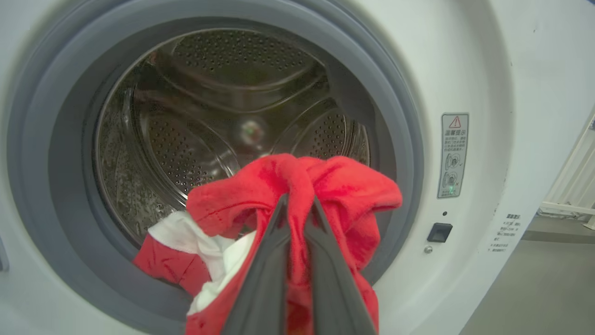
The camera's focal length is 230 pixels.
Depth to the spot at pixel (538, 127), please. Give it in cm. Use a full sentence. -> The spot at pixel (538, 127) lies at roughly 18.2 cm from the camera.
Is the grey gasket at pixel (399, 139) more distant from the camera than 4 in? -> yep
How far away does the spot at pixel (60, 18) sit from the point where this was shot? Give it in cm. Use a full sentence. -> The range from the camera to the spot at pixel (60, 18) is 12.1 cm.
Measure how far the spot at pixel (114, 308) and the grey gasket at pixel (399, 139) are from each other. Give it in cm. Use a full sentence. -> The 3D distance between the spot at pixel (114, 308) and the grey gasket at pixel (399, 139) comes to 29.9 cm.
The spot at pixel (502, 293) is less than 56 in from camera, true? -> yep
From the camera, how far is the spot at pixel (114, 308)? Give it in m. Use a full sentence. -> The depth of the spot at pixel (114, 308) is 0.203 m.
